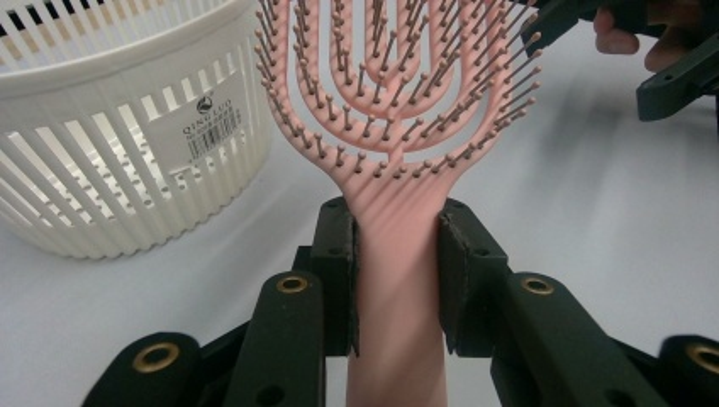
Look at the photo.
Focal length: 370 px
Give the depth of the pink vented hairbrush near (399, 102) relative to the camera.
It's 3.3 inches away.
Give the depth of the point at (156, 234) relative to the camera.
It's 7.1 inches away.
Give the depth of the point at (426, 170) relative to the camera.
It's 3.3 inches away.
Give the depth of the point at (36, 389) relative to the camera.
It's 5.8 inches away.
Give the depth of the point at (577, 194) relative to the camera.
It's 9.4 inches away.
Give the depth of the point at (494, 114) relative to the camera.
It's 3.3 inches away.
